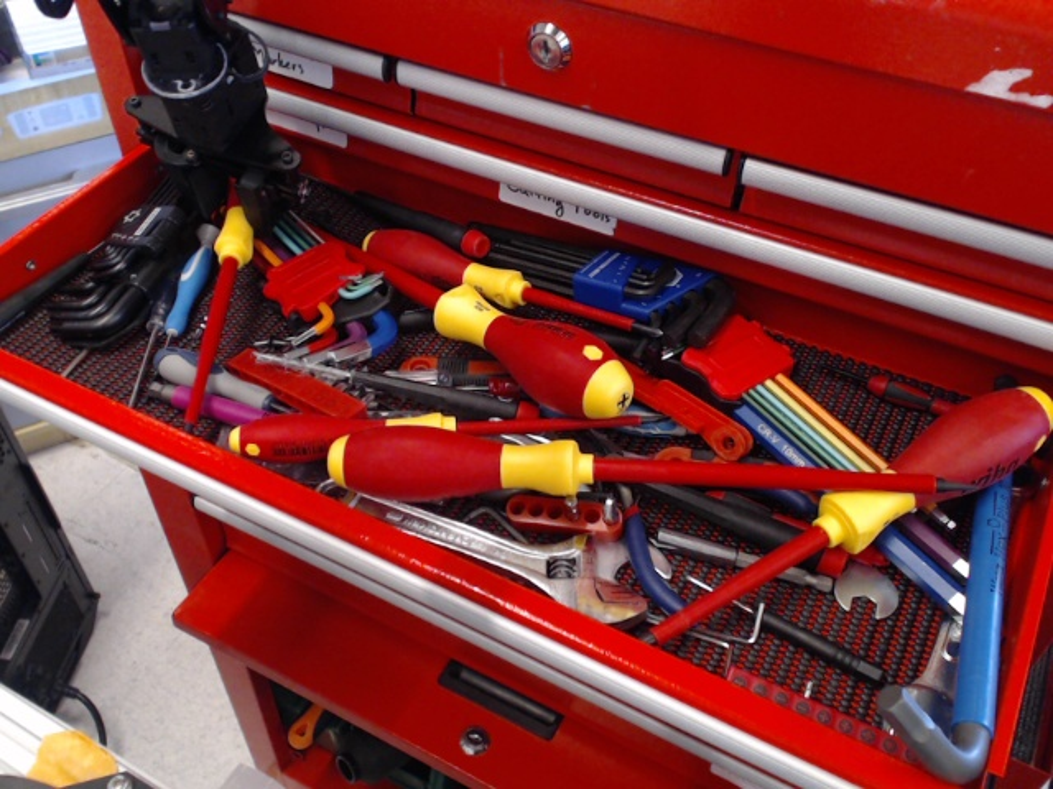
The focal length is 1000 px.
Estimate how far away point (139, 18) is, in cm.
44.3
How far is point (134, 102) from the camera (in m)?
0.526
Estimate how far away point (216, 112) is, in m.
0.490
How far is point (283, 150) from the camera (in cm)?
51.0
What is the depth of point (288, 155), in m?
0.509
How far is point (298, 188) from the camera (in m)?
0.521
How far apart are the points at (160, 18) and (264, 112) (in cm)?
8.5
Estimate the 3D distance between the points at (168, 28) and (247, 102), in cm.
7.0
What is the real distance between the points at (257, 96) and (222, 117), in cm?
2.9
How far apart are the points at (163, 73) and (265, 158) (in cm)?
6.3
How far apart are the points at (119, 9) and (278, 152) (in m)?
0.097
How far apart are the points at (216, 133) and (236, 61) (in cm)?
3.6
